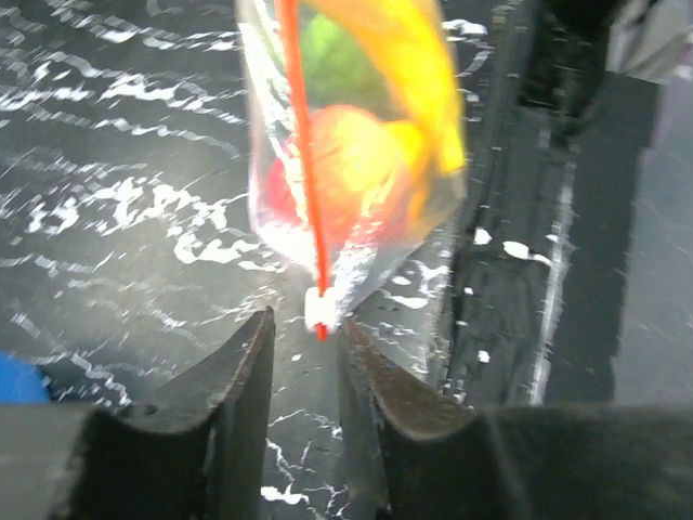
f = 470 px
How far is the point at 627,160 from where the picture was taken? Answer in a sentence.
The depth of the point at 627,160 is 40.1 centimetres.
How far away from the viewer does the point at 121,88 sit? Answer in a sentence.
Measured from the camera, the point at 121,88 is 40.7 centimetres away.
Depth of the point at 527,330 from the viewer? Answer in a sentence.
Seen from the camera, the point at 527,330 lies at a depth of 36.4 centimetres.
